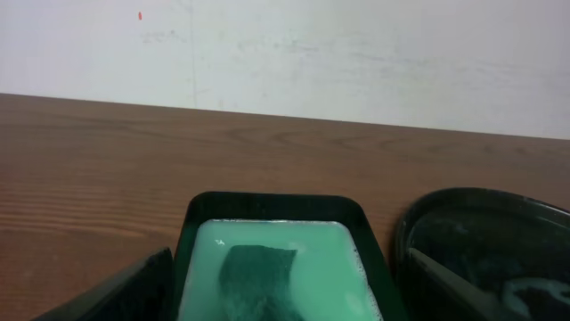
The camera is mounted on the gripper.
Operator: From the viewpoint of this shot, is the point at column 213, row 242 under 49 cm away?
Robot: yes
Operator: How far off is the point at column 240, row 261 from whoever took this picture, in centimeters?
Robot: about 27.3 cm
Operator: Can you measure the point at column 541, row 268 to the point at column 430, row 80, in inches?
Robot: about 15.7 in
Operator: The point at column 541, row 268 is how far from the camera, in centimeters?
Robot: about 32.7 cm
